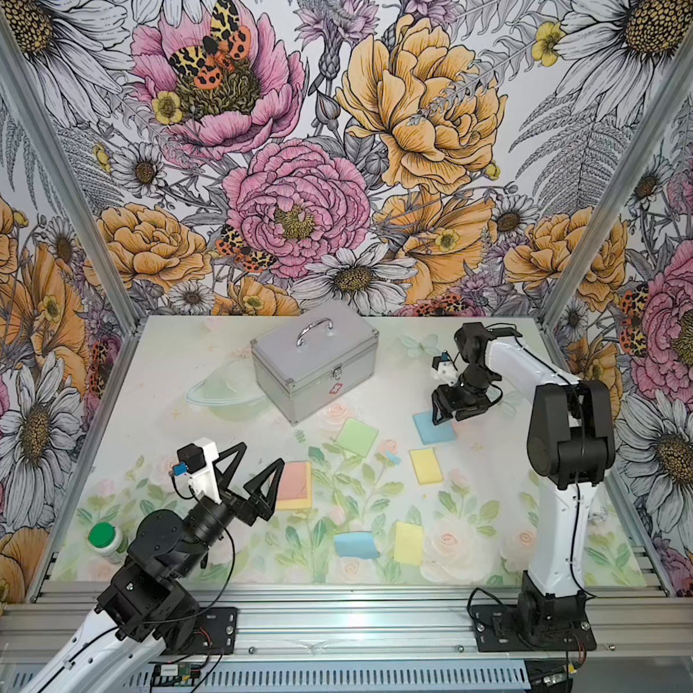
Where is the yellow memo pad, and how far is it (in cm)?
(409, 547), 85.1 cm
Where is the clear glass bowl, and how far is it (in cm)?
(235, 392), 108.0 cm
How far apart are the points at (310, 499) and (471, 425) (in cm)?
40.5
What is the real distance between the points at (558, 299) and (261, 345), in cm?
82.8
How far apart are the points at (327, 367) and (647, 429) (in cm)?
67.7
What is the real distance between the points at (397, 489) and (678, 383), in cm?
57.2
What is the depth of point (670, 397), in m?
0.847
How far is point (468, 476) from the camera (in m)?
0.944
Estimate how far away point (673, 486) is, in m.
0.845
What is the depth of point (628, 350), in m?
0.958
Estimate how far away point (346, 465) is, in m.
0.960
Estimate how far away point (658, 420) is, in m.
0.879
